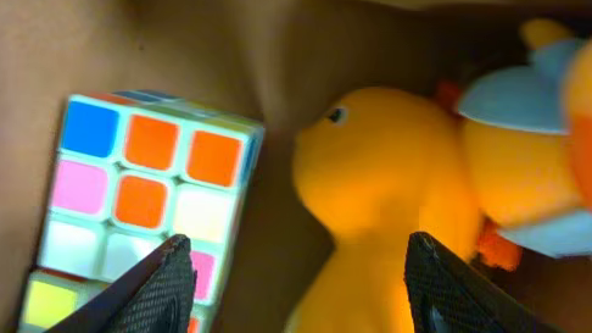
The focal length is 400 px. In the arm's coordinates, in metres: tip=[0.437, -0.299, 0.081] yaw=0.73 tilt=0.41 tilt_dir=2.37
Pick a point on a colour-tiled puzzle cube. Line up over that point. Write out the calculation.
Colour-tiled puzzle cube: pixel (157, 161)
Spot straight below the gripper: (303, 209)
Error right in the image: about -0.043 m
Error up in the image: about 0.017 m
Image right, in the arm's axes = (cos(yaw), sin(yaw)) = (cos(0.73), sin(0.73)) = (0.745, 0.667)
Image up, in the arm's axes = (-sin(yaw), cos(yaw)) = (-0.667, 0.745)
Move = error right * image right + error up * image up = -0.043 * (0.745, 0.667) + 0.017 * (-0.667, 0.745) = (-0.043, -0.016) m
New position = tip + move = (0.437, -0.299) + (-0.043, -0.016) = (0.394, -0.315) m
Length of the move = sqrt((-0.043)^2 + (-0.016)^2) = 0.046 m
Already lined up (within 0.02 m)? 0.046 >= 0.02, so no
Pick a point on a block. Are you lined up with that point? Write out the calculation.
Block: pixel (84, 181)
Spot straight below the gripper: (303, 209)
Error right in the image: about -0.066 m
Error up in the image: about 0.011 m
Image right, in the arm's axes = (cos(yaw), sin(yaw)) = (cos(0.73), sin(0.73)) = (0.745, 0.667)
Image up, in the arm's axes = (-sin(yaw), cos(yaw)) = (-0.667, 0.745)
Move = error right * image right + error up * image up = -0.066 * (0.745, 0.667) + 0.011 * (-0.667, 0.745) = (-0.057, -0.036) m
New position = tip + move = (0.437, -0.299) + (-0.057, -0.036) = (0.380, -0.335) m
Length of the move = sqrt((-0.057)^2 + (-0.036)^2) = 0.067 m
Lined up (within 0.02 m)? 0.067 >= 0.02, so no
